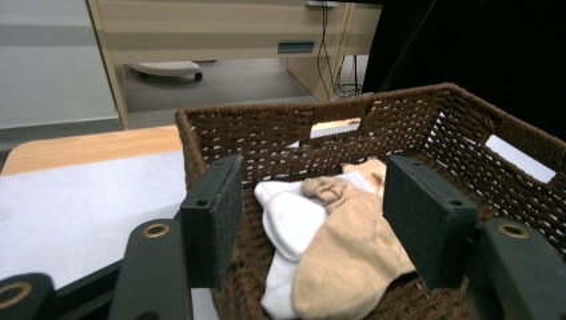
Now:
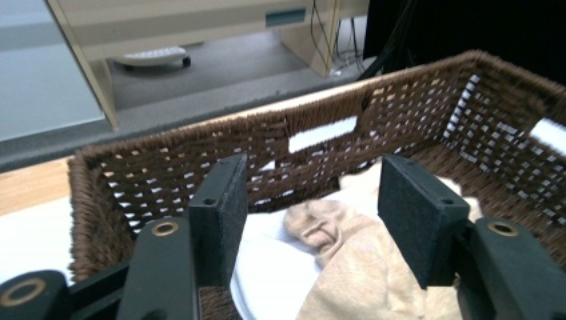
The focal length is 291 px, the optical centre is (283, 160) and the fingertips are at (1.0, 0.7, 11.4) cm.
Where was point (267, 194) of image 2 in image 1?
[290, 167]
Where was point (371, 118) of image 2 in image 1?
[371, 121]
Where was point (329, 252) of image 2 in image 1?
[335, 204]
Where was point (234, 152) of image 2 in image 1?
[273, 129]
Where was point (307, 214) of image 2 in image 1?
[319, 182]
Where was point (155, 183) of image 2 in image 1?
[218, 141]
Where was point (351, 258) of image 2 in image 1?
[351, 209]
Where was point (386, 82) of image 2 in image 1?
[384, 95]
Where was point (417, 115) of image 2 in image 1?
[404, 125]
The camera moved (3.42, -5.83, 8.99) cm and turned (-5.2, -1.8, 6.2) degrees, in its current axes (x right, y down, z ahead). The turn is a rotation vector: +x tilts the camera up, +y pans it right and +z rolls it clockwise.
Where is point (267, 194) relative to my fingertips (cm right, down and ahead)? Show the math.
In image 1: (290, 167)
Lens distortion: small
Corrected for the turn = (290, 167) rotated by (5.2, 1.8, -6.2) degrees = (298, 139)
Shift in y = 139 - 194 = -55 px
Pixels from centre = 139 - 160 = -21 px
Depth = (focal length * move down - pixels from centre * move ahead) / shift = (291 * (-5.83) - (-21) * 8.99) / (-55) = (-1696.53 - (-188.79)) / (-55) = -1507.74 / (-55) = 27.4 cm
Right of the camera = (x - centre x) * depth / focal length = (267 - 283) * 27.4 / 291 = -1.5 cm
Down from the camera = (y - centre y) * depth / focal length = (194 - 160) * 27.4 / 291 = 3.2 cm
Offset = (right, down, depth) - fingertips = (-1.5, 3.2, 27.4) - (1.0, 0.7, 11.4) = (-2.5, 2.5, 16.0) cm
Is that point where the fingertips would close? no
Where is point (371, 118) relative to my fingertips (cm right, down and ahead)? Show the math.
In image 1: (371, 121)
Lens distortion: small
Corrected for the turn = (371, 121) rotated by (5.2, 1.8, -6.2) degrees = (376, 83)
Shift in y = 83 - 118 = -35 px
Pixels from centre = 83 - 160 = -77 px
Depth = (focal length * move down - pixels from centre * move ahead) / shift = (291 * (-5.83) - (-77) * 8.99) / (-35) = (-1696.53 - (-692.23)) / (-35) = -1004.3 / (-35) = 28.7 cm
Right of the camera = (x - centre x) * depth / focal length = (371 - 283) * 28.7 / 291 = 8.7 cm
Down from the camera = (y - centre y) * depth / focal length = (118 - 160) * 28.7 / 291 = -4.1 cm
Offset = (right, down, depth) - fingertips = (8.7, -4.1, 28.7) - (1.0, 0.7, 11.4) = (7.7, -4.8, 17.3) cm
Is that point where the fingertips would close? no
